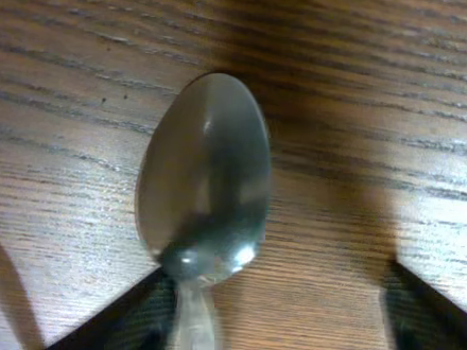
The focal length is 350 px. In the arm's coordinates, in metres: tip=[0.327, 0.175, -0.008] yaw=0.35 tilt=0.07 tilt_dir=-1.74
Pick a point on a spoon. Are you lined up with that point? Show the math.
Spoon: pixel (203, 187)
Going straight down, the gripper lands at: (280, 276)
Offset right in the picture ≈ -0.016 m
Offset up in the picture ≈ 0.036 m
Picture right, in the arm's axes = (cos(yaw), sin(yaw)) = (cos(0.35), sin(0.35)) = (0.939, 0.343)
Picture up, in the arm's axes = (-sin(yaw), cos(yaw)) = (-0.343, 0.939)
Move = offset right × picture right + offset up × picture up = -0.016 × (0.939, 0.343) + 0.036 × (-0.343, 0.939) = (-0.027, 0.028) m
Target = tip + move = (0.327, 0.175) + (-0.027, 0.028) = (0.300, 0.203) m
Distance to move = √((-0.027)² + 0.028²) = 0.039 m
Lined up (within 0.02 m)? 0.039 ≥ 0.02, so no
